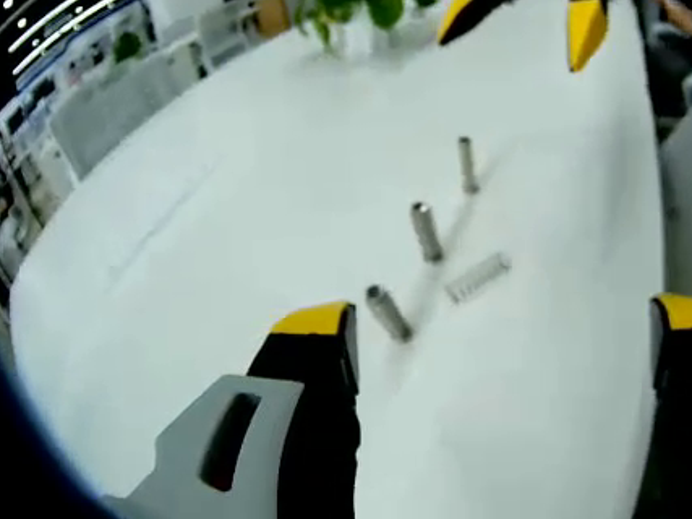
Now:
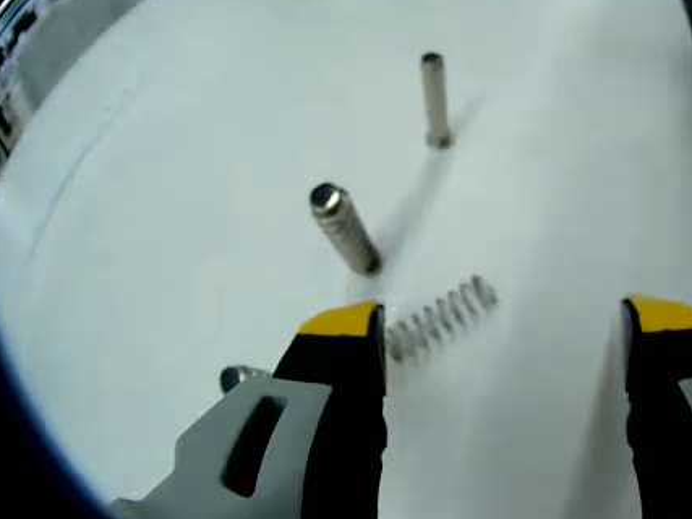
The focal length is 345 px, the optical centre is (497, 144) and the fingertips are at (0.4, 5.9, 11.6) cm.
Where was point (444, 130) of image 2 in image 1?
[474, 182]
